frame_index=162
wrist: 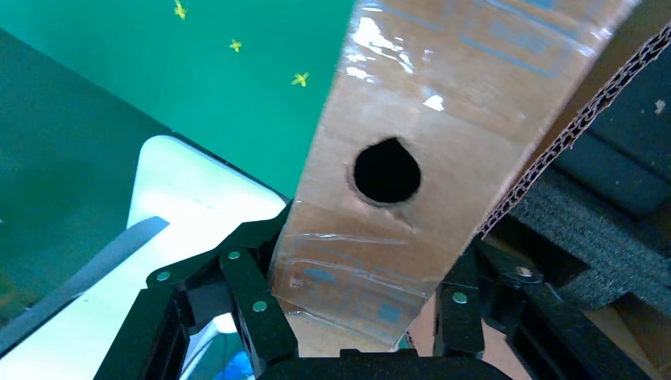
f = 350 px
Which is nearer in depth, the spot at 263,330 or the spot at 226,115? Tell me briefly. The spot at 263,330 is nearer.
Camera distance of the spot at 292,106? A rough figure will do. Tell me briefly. Roughly 32 cm from the viewpoint.
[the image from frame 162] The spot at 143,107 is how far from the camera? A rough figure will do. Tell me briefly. Around 37 cm.
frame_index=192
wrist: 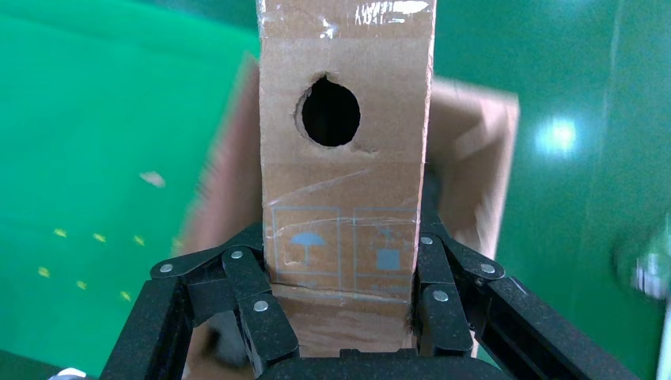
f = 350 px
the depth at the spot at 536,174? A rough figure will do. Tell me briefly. I'd estimate 48 cm.
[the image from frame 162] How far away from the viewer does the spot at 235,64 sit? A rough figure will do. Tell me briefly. The spot at 235,64 sits about 32 cm away.
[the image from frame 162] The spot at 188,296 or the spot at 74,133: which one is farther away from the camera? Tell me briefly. The spot at 74,133, I'd say.
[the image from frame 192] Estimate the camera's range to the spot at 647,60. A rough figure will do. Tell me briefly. Maybe 48 cm.
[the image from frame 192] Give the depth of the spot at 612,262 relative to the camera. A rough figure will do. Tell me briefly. About 48 cm from the camera.
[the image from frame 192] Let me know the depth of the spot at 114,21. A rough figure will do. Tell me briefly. It's about 49 cm away.
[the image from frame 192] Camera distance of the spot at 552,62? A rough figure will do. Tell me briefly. Close to 48 cm.
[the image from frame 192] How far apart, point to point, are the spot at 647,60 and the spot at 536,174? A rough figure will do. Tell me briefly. Estimated: 22 cm.
